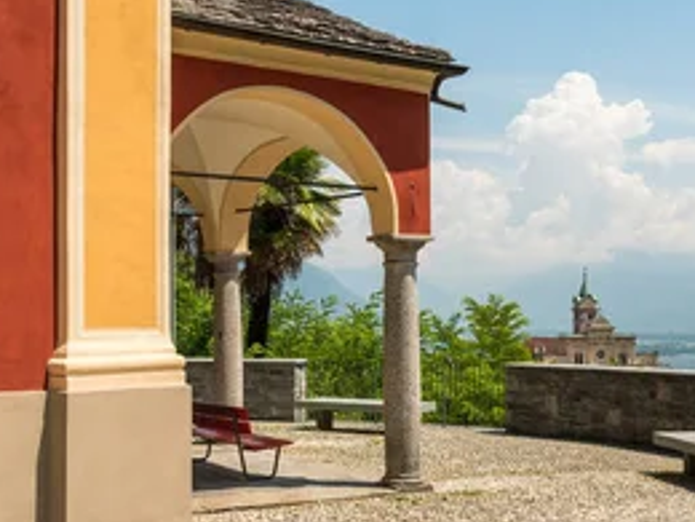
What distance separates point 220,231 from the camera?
13866 mm

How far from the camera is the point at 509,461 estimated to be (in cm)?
1219

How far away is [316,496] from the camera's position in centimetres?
935

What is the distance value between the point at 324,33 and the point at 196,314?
15.8 metres

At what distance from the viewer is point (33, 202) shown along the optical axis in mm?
7178

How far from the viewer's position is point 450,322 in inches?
1026

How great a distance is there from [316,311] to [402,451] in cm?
1807

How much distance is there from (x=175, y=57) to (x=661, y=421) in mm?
8084

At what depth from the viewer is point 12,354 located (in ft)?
23.0

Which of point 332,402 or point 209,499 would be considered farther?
point 332,402

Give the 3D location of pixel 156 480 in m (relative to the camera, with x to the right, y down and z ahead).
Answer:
(-1.41, 1.64, 7.58)

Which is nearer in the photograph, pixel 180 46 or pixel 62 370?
pixel 62 370

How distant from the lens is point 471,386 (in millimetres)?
24123

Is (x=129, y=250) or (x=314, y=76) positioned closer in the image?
(x=129, y=250)

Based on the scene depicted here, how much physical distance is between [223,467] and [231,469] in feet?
0.80

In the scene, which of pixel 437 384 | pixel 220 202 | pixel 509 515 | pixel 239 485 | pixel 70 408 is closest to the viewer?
pixel 70 408

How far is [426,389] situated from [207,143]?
11.0m

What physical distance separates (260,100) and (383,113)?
1248 mm

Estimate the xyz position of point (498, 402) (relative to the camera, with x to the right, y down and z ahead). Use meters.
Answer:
(3.71, 3.47, 24.18)

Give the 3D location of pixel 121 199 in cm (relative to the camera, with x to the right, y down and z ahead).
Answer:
(-164, -44, 760)

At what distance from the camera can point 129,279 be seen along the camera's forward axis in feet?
24.9

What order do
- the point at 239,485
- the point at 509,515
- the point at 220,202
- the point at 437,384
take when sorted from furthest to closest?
the point at 437,384
the point at 220,202
the point at 239,485
the point at 509,515

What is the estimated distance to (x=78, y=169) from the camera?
7335 mm
